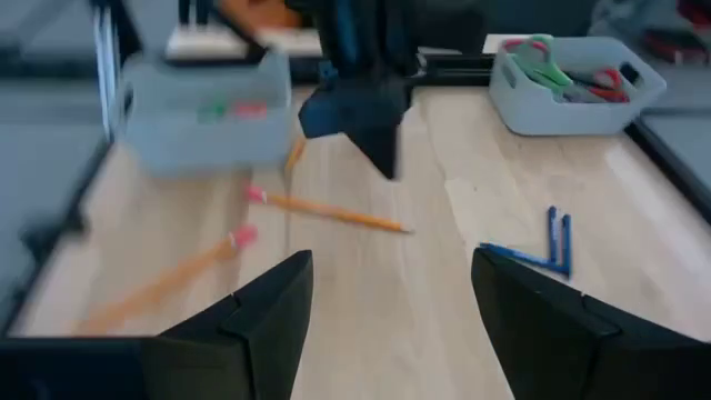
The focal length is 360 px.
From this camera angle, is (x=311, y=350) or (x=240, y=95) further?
(x=240, y=95)

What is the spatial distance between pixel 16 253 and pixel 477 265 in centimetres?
46.2

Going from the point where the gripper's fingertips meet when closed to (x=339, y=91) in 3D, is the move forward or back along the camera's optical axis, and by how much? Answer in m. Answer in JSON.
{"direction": "forward", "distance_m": 0.083}

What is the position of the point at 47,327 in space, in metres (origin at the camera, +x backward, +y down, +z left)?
(-0.311, 0.110, 0.272)

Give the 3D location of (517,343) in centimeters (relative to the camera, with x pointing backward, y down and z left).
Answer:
(-8.1, 3.2, -3.6)

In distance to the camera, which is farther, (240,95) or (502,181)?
(240,95)

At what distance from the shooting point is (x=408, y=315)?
334 millimetres

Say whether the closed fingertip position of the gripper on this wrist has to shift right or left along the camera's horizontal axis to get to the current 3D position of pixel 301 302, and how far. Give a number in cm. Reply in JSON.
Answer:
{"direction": "left", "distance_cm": 2.4}

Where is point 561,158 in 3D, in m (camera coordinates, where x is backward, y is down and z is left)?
(-0.486, -0.059, -0.279)

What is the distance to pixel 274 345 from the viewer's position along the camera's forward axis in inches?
2.82

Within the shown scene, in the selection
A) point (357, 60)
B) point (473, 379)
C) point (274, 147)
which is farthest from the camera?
point (274, 147)

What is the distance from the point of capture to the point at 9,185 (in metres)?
1.470

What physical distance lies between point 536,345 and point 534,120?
1.591ft

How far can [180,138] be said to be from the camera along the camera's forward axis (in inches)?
15.83

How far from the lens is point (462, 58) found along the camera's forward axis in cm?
60.2

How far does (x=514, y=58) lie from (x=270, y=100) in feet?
1.172

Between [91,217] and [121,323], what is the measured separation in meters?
0.141

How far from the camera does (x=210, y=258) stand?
14.26 inches

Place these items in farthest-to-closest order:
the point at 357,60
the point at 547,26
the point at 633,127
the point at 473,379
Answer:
1. the point at 547,26
2. the point at 633,127
3. the point at 473,379
4. the point at 357,60

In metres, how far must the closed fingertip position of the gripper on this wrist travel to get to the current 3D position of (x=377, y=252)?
0.270

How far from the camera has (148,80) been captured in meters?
0.497

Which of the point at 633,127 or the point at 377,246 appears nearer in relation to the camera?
the point at 377,246

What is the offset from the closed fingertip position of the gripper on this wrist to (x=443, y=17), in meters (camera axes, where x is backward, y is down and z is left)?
(-0.120, -0.137, -0.045)

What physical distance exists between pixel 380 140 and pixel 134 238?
28.3 cm

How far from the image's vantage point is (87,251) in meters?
0.360

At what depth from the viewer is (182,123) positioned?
0.389 meters

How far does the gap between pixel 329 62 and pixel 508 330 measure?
20.7cm
